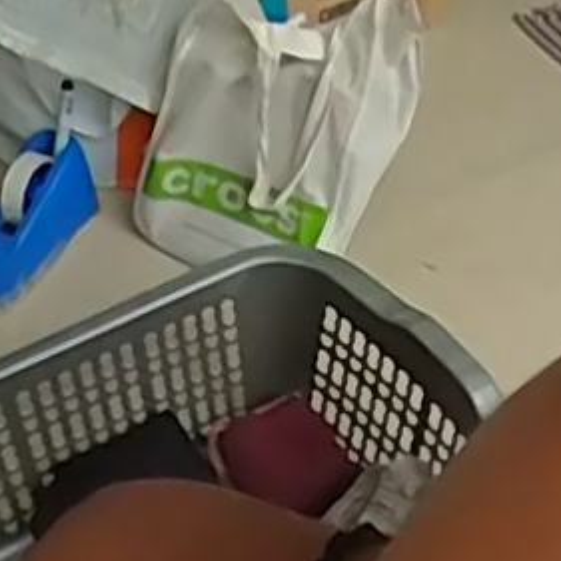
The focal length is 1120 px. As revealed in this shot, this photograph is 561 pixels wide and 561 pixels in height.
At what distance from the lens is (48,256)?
1243 mm

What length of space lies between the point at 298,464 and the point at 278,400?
6.3 centimetres

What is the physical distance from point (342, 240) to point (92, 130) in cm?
30.4

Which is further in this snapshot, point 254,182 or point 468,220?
point 468,220

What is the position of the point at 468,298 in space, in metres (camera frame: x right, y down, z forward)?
(0.241, 0.023, 1.426)

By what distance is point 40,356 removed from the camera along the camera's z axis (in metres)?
0.93

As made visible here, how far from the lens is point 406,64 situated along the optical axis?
114.0 cm

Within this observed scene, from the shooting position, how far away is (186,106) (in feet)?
3.81

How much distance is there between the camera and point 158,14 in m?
1.10

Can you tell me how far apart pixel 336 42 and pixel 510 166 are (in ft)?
1.32

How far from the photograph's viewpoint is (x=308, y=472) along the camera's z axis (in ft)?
3.39

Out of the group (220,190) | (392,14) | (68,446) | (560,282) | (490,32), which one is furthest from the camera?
(490,32)

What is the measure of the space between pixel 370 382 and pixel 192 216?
0.34 metres

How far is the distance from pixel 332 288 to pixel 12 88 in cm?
48.1

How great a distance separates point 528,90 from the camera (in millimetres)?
1453

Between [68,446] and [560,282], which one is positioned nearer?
[68,446]

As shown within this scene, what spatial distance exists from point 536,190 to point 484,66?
0.611ft

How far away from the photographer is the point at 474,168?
142.5 centimetres

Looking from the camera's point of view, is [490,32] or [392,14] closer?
[392,14]

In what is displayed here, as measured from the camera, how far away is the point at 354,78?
1.13 m

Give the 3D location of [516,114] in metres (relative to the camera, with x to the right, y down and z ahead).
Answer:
(0.307, -0.216, 1.446)

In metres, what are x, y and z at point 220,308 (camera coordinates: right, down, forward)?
(-0.053, 0.025, 0.995)

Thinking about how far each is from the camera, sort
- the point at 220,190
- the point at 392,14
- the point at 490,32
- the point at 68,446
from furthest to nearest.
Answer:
1. the point at 490,32
2. the point at 220,190
3. the point at 392,14
4. the point at 68,446
